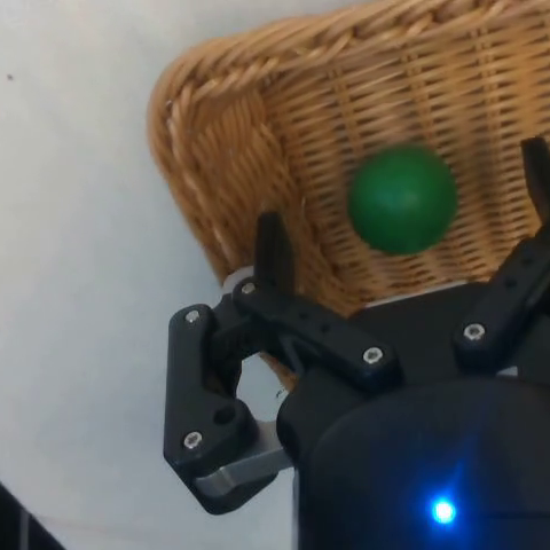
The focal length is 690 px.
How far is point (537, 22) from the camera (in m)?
0.26
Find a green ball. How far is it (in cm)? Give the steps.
Position in the image: (403, 197)
Edges: (347, 199), (457, 199)
Apparent size = 457 - 347 = 110 px
Actual size: about 4.2 cm
Depth = focal length * actual size / apparent size = 690 * 4.2 / 110 = 26.3 cm
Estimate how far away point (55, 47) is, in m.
0.28
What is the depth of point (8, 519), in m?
0.54
